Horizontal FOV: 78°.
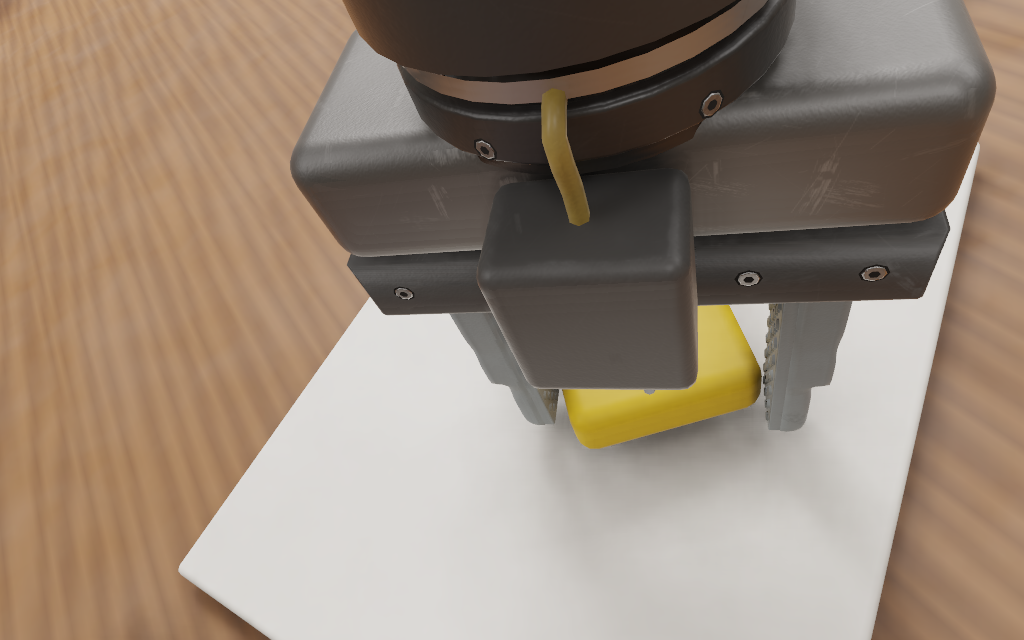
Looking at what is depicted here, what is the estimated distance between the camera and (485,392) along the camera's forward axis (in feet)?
0.804

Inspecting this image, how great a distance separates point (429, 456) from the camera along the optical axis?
0.236 m

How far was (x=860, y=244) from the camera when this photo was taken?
0.348 ft

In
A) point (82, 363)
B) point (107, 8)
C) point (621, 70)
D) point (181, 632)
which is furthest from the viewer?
point (107, 8)

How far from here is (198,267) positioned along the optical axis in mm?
361

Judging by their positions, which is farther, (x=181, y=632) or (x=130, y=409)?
(x=130, y=409)

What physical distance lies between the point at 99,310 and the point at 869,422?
0.388m

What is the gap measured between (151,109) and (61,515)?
1.095ft

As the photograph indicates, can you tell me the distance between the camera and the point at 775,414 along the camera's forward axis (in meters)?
0.186

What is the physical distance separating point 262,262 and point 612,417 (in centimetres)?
23.8

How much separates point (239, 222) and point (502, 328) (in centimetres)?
32.0

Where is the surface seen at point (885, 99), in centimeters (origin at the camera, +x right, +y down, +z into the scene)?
(5.0, -3.0, 8.5)

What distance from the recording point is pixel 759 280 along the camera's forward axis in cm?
11.7

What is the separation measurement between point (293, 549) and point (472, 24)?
209 mm

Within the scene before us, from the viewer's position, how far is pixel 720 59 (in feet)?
0.267

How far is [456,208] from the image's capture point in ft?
0.370

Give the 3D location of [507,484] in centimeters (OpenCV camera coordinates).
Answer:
(-0.2, 5.8, 22.1)

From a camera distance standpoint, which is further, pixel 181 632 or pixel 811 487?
pixel 181 632

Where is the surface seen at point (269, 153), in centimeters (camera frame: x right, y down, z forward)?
(-15.7, -10.8, 41.0)

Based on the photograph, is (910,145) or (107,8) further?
(107,8)

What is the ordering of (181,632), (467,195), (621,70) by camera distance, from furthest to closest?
1. (181,632)
2. (467,195)
3. (621,70)

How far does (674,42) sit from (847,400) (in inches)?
6.62

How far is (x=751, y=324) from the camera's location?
231 mm
